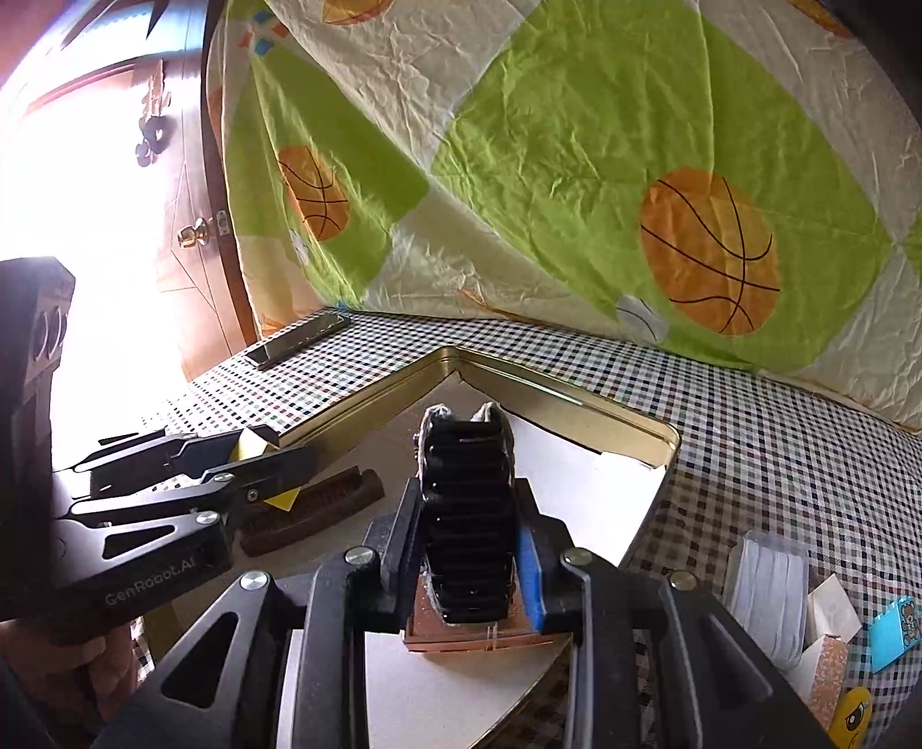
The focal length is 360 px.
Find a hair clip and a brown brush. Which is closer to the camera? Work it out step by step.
Hair clip: pixel (467, 519), depth ≈ 9.8 cm
Brown brush: pixel (312, 510), depth ≈ 19.3 cm
Depths: 9.8 < 19.3
Closer to the camera: hair clip
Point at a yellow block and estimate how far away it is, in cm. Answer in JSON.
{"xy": [254, 444], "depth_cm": 14.0}
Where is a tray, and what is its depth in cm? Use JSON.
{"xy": [577, 404], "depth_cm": 23.5}
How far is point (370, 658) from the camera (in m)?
0.130
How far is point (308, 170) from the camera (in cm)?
40.4
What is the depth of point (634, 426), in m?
0.207
